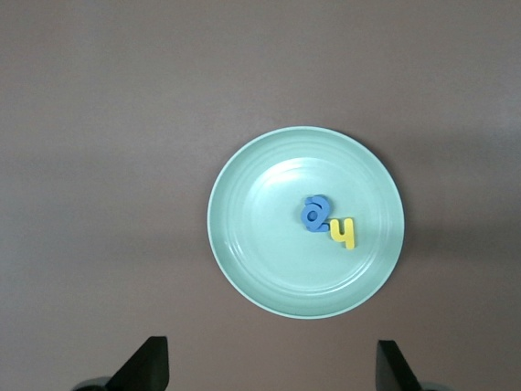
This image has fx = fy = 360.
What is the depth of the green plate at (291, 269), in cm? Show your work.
Real size: about 19.8 cm
Edge pixels: (207, 222), (403, 222)
Apparent size = 403 - 207 = 196 px
Depth = focal length * real size / apparent size = 360 * 19.8 / 196 = 36.4 cm
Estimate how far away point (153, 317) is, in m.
0.434
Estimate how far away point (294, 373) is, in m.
0.423
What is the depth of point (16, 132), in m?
0.408
